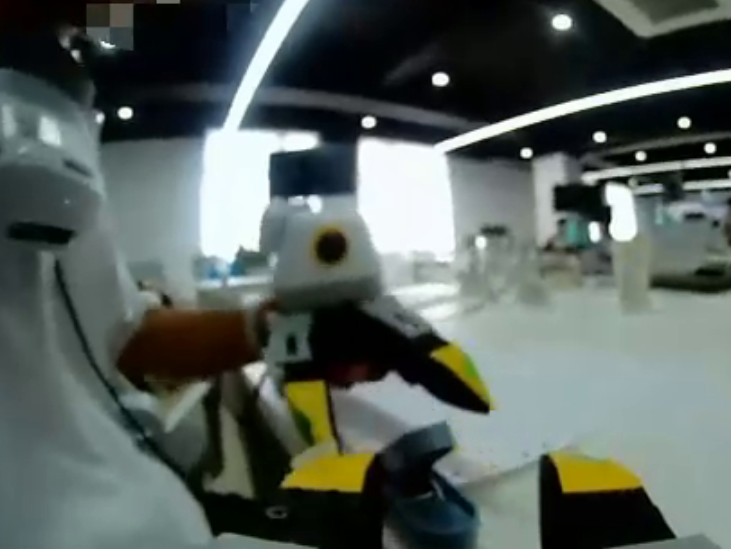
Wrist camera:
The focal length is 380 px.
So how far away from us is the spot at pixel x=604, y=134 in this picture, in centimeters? Roughly 486.2 cm.
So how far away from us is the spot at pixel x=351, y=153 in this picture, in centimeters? Roughly 255.3 cm.
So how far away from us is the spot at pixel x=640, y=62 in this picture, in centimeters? Roughly 277.4 cm.
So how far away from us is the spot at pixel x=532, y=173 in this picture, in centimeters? Roughly 589.6 cm.
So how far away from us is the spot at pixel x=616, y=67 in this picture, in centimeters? Roughly 302.6 cm.
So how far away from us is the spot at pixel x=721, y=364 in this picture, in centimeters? Roughly 24.9 cm.
